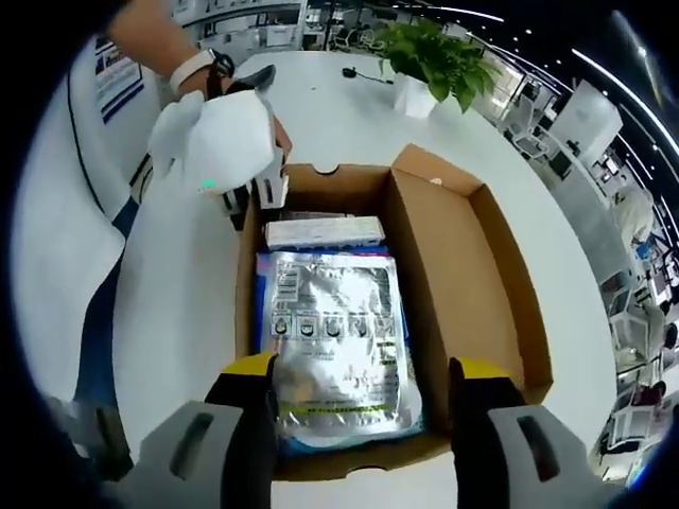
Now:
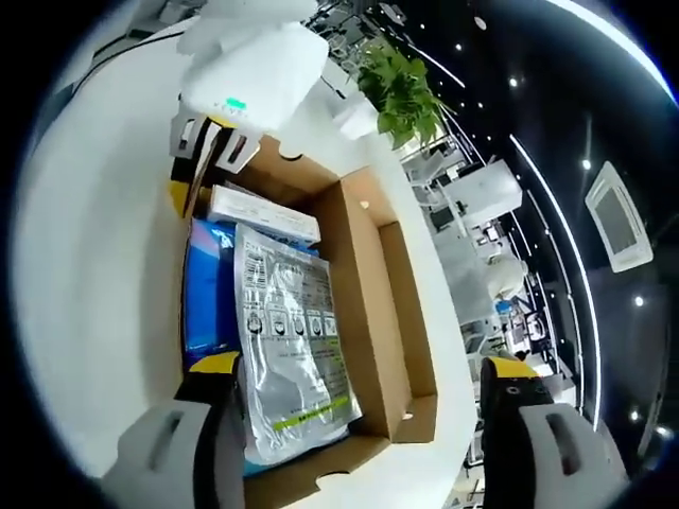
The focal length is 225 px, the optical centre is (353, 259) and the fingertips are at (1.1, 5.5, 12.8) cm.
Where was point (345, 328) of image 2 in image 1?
[418, 320]
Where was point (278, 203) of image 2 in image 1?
[348, 212]
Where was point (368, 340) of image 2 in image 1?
[437, 331]
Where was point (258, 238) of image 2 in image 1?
[292, 257]
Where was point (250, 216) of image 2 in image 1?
[302, 238]
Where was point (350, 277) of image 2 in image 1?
[417, 266]
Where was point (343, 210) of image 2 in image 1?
[399, 199]
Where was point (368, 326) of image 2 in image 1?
[437, 314]
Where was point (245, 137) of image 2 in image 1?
[267, 179]
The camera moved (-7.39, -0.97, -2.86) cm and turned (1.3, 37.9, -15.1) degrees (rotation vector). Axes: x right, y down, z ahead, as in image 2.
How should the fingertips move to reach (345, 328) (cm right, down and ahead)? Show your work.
Same point in image 1: (418, 320)
Lens distortion: small
Without the rotation = (418, 320) rotated by (-1.3, -37.9, 15.1) degrees = (244, 324)
Parallax in x = 244 − 345 = -101 px
Pixels from centre = 244 − 353 = -109 px
Depth = (focal length × move right − pixels from centre × move ahead) ÷ parallax = (225 × (-7.39) − (-109) × (-2.86)) ÷ (-101) = (-1662.75 − 311.74) ÷ (-101) = -1974.49 ÷ (-101) = 19.5 cm
Right of the camera ≈ -0.7 cm
Down from the camera ≈ 6.2 cm
From the fingertips = (right, down, depth) − fingertips = (-0.7, 6.2, 19.5) − (1.1, 5.5, 12.8) = (-1.8, 0.7, 6.7) cm
Would the fingertips close on that exact spot? no
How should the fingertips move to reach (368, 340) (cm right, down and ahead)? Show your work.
Same point in image 1: (437, 331)
Lens distortion: small
Without the rotation = (437, 331) rotated by (-1.3, -37.9, 15.1) degrees = (261, 337)
Parallax in x = 261 − 368 = -107 px
Pixels from centre = 261 − 353 = -92 px
Depth = (focal length × move right − pixels from centre × move ahead) ÷ parallax = (225 × (-7.39) − (-92) × (-2.86)) ÷ (-107) = (-1662.75 − 263.12) ÷ (-107) = -1925.87 ÷ (-107) = 18.0 cm
Right of the camera ≈ 1.3 cm
Down from the camera ≈ 6.9 cm
From the fingertips = (right, down, depth) − fingertips = (1.3, 6.9, 18.0) − (1.1, 5.5, 12.8) = (0.2, 1.4, 5.2) cm
Would the fingertips close on that exact spot? no
